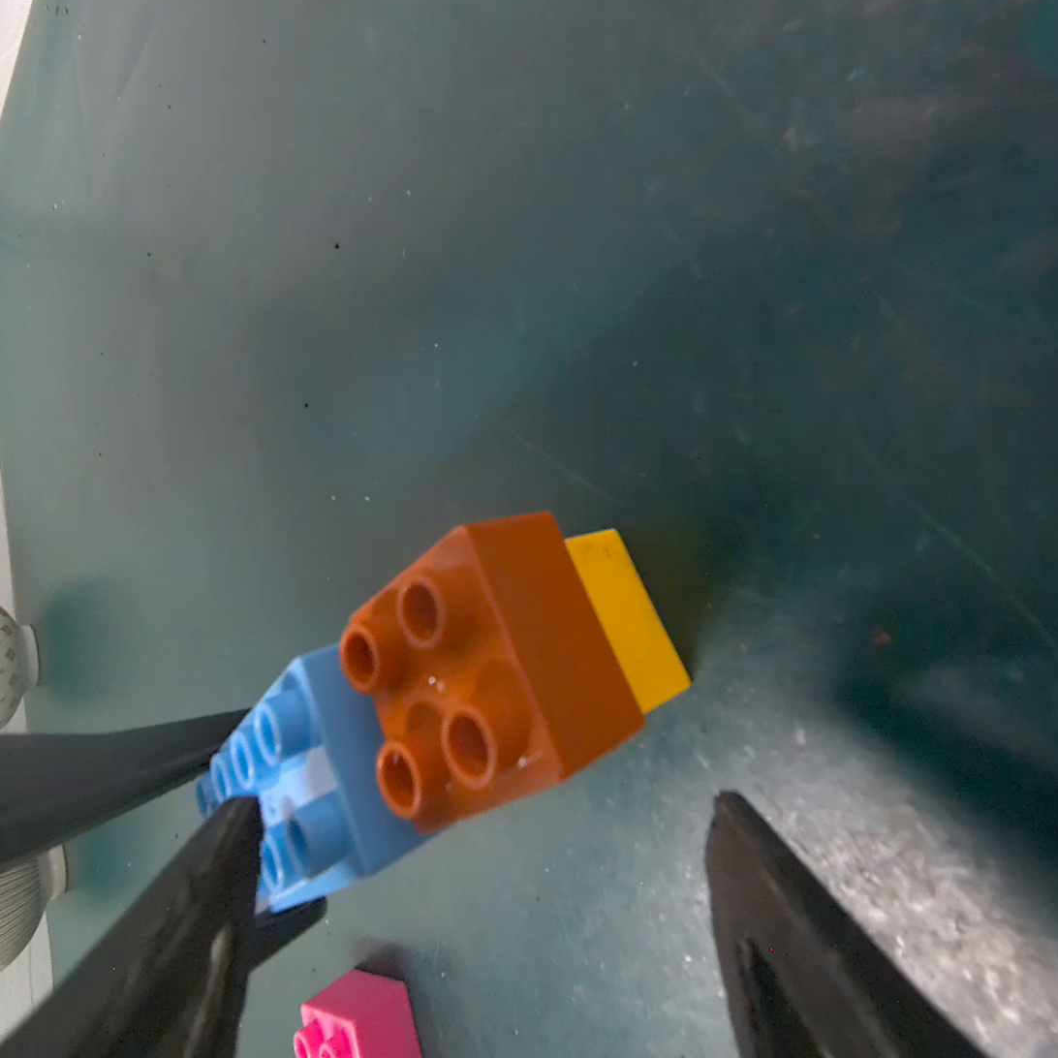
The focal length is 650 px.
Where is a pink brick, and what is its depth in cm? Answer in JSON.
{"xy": [360, 1012], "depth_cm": 18.3}
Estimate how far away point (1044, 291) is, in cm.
8.8
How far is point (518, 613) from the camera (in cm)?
8.4
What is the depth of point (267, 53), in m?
0.236
